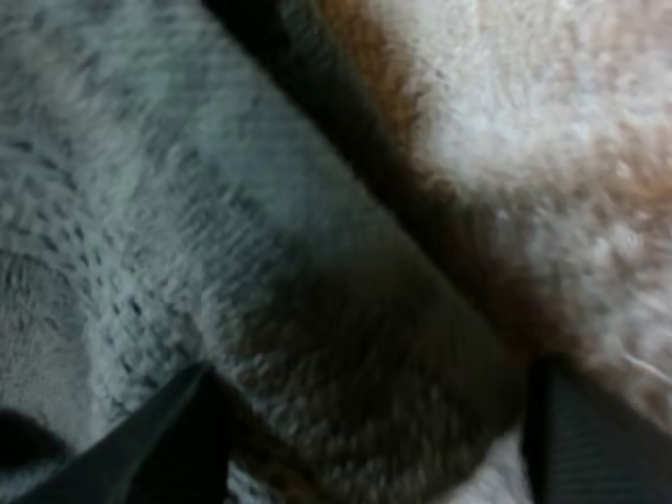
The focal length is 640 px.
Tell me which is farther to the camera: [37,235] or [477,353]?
[37,235]

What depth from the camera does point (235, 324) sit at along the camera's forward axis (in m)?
0.12

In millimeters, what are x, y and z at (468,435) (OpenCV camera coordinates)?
(23, 32, 120)

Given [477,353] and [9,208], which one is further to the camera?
[9,208]

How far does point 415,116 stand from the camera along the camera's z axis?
0.401 feet

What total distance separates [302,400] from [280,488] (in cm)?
2.1

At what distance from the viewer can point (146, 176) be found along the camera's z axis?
0.413 ft

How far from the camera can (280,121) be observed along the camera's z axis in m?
0.12

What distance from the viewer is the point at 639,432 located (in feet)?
0.30

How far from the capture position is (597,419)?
97mm

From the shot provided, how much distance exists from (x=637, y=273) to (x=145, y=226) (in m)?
0.09

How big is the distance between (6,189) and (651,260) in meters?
0.14

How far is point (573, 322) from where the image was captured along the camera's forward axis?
117 millimetres

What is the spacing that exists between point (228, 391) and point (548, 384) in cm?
5.8

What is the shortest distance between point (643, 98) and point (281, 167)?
2.39 inches

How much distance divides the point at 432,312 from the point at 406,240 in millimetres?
14

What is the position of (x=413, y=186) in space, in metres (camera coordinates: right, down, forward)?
(0.014, -0.015, 0.125)

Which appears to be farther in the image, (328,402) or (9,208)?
(9,208)

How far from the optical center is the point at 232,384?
0.12 meters

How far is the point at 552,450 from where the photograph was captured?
111mm

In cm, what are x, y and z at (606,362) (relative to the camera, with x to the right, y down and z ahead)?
(4.7, 1.8, 11.6)
